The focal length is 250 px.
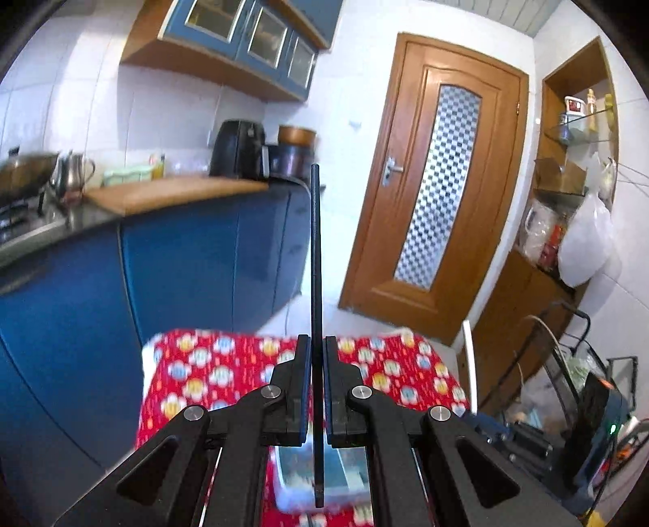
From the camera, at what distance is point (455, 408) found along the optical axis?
376 mm

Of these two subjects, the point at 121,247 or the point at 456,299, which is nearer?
the point at 121,247

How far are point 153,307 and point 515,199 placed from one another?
177.3 centimetres

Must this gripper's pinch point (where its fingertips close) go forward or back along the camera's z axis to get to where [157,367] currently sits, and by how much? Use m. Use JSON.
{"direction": "forward", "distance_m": 0.211}

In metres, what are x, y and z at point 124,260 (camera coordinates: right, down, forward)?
(-0.460, -0.041, 0.462)

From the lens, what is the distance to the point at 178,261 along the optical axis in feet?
2.11

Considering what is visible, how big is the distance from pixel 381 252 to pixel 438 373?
1.12 m

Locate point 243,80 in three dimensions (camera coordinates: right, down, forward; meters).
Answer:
(-0.374, -0.978, 0.918)

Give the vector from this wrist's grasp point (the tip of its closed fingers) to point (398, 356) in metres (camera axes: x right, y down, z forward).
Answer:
(0.170, 0.134, 0.369)

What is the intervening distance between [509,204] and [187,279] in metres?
1.64

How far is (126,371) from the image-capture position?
527 mm

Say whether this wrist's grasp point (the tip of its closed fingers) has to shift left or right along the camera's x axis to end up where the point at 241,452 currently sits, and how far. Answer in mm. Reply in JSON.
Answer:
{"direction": "left", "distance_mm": 18}

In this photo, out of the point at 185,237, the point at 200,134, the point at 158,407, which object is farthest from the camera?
the point at 200,134

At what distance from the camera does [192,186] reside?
0.67 meters

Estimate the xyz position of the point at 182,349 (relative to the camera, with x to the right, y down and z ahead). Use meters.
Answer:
(-0.249, 0.130, 0.396)

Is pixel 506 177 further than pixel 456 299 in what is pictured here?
No

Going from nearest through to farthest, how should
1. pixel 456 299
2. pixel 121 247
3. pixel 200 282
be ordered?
1. pixel 121 247
2. pixel 200 282
3. pixel 456 299

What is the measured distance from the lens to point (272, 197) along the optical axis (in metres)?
1.02

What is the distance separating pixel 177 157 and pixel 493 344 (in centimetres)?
183.7

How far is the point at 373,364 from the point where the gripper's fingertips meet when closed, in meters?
0.38

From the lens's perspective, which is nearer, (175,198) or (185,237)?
(175,198)

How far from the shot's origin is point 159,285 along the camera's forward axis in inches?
23.57

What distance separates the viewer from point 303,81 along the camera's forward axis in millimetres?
1160

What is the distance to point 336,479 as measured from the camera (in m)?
0.19

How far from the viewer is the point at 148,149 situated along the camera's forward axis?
79.6cm

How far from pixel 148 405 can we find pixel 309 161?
137.1 centimetres

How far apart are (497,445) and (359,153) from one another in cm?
149.6
